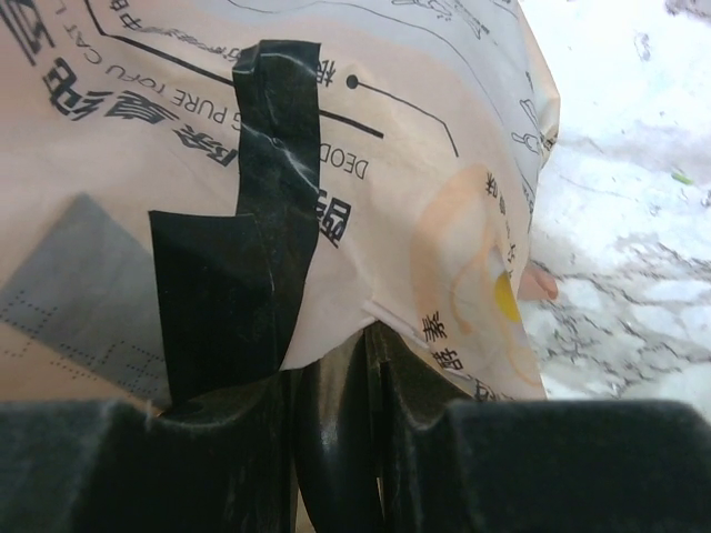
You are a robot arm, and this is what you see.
### which is deeper the spot at 640,267 or the spot at 342,440
The spot at 640,267

### Please give distance of the spot at 72,240 from the spot at 640,267.
23.8 cm

### Which of these is closer to the viewer: the spot at 72,240 or the spot at 412,211?
The spot at 72,240

### What's the distance from my viewpoint to the spot at 660,334?
22.0 cm

### Check whether the distance from the camera to the spot at 587,347 exceeds 38 cm.
No

